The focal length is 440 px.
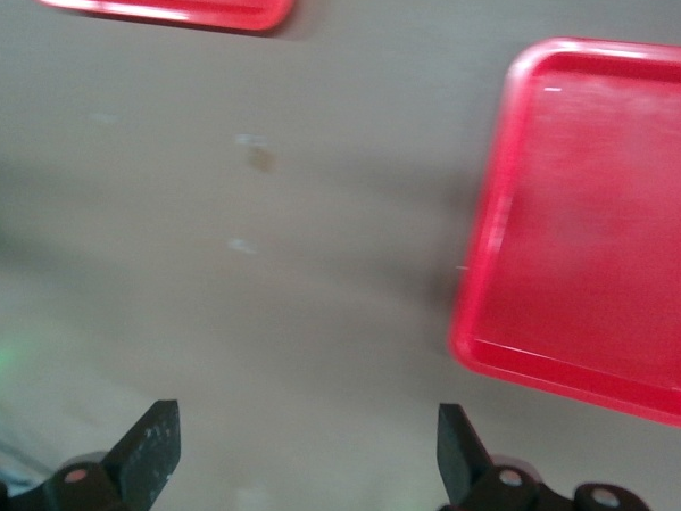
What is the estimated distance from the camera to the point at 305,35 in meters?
0.45

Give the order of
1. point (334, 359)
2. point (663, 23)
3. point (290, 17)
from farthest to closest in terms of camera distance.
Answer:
1. point (334, 359)
2. point (290, 17)
3. point (663, 23)

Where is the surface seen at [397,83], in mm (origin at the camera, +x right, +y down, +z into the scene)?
(57, -173, 440)

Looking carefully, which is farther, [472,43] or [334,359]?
[334,359]

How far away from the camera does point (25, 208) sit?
65.5 centimetres

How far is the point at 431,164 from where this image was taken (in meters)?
0.45

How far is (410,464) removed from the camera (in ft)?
1.91

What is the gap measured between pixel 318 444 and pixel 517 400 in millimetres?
279

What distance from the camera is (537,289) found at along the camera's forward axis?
0.46 meters

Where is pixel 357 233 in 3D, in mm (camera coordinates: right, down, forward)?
(19, -25, 503)

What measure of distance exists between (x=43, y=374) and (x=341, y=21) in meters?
0.76

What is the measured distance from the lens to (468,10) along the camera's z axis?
40.1 cm

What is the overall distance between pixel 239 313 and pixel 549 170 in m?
0.41

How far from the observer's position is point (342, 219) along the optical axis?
1.653 ft

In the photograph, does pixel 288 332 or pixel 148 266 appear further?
pixel 148 266

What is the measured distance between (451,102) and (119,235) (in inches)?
18.58

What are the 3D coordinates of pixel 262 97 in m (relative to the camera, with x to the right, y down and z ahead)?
(-0.087, -0.176, 0.489)

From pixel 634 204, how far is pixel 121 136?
0.59 meters

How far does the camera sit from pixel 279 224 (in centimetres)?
53.1

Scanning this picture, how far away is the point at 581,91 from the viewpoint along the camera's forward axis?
15.44 inches

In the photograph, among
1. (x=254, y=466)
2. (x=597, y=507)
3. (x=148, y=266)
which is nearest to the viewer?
(x=597, y=507)

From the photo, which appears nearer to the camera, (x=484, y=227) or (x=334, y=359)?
(x=484, y=227)

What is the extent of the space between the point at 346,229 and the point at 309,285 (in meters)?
0.09
